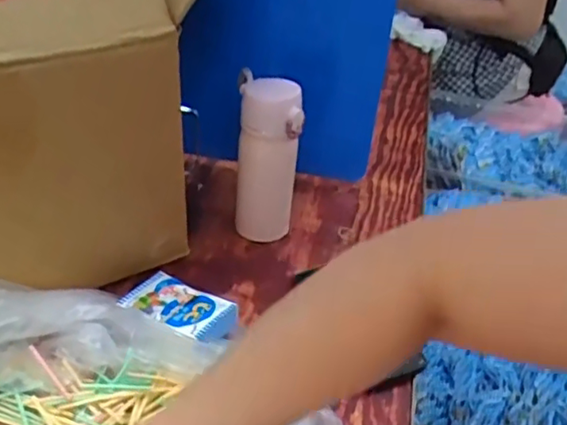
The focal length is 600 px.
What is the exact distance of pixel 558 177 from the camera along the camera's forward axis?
3.841ft

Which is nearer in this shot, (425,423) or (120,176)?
(120,176)

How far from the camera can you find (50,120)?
55.0cm

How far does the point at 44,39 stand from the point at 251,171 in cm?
27.3

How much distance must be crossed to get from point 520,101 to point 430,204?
0.570 meters

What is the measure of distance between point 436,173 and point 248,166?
50.1 cm

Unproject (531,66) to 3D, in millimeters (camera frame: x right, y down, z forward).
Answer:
(578, -340, 1450)

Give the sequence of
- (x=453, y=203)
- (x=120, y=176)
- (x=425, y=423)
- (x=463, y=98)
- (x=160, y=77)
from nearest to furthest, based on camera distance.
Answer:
(x=160, y=77), (x=120, y=176), (x=425, y=423), (x=453, y=203), (x=463, y=98)

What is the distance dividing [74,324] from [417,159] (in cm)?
60.4

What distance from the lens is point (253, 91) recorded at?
2.186 feet

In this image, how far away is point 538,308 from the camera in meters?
0.300

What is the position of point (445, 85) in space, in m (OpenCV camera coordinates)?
(0.389, -0.304, 1.483)

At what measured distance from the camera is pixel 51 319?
541 mm

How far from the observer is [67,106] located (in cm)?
55.2

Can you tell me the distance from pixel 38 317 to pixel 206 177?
1.334ft

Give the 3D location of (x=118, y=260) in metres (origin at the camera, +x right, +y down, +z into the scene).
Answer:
(-0.183, 0.054, 0.660)

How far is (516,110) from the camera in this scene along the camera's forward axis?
1468 mm

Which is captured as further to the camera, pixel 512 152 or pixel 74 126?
pixel 512 152

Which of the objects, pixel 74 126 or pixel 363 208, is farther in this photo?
pixel 363 208

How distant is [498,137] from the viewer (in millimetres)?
1329

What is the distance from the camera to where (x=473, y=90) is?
1.469 meters

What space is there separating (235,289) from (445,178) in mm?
569

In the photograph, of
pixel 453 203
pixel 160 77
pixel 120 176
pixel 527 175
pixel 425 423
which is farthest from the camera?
pixel 527 175
